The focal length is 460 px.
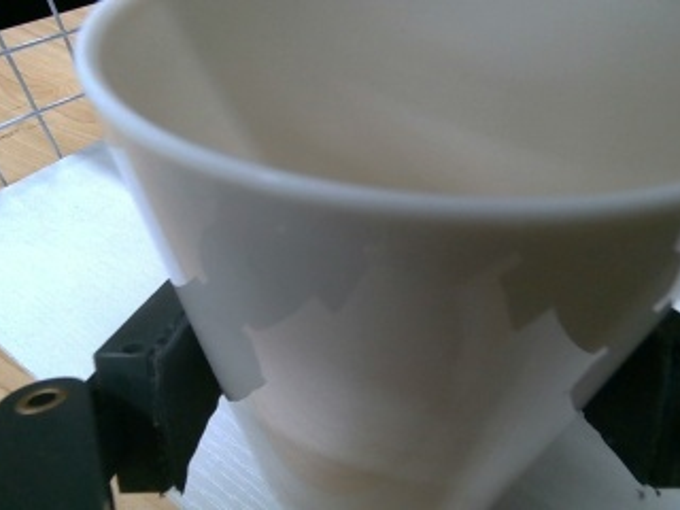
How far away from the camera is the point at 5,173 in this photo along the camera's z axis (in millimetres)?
233

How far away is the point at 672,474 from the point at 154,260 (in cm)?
15.8

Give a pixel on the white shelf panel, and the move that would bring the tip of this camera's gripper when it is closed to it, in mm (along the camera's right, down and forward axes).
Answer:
(26,264), offset (-124, -3, 55)

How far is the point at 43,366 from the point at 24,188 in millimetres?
98

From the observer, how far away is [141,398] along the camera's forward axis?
65 mm

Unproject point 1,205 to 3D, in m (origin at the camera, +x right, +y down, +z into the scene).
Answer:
(-0.139, -0.020, 0.191)

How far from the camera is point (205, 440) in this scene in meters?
0.123

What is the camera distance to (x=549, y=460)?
0.120 meters

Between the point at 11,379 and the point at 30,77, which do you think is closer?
the point at 11,379

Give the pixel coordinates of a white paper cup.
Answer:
[430, 245]

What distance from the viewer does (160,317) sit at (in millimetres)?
73

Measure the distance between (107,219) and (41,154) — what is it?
0.098 metres

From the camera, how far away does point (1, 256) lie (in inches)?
6.73

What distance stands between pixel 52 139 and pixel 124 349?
19.4cm

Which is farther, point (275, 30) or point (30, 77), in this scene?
point (30, 77)

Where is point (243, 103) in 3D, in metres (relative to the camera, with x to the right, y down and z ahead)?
(-0.014, -0.022, 0.066)

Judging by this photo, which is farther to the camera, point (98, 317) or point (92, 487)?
point (98, 317)

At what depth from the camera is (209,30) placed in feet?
0.193

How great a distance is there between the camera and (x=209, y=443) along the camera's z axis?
12.3cm
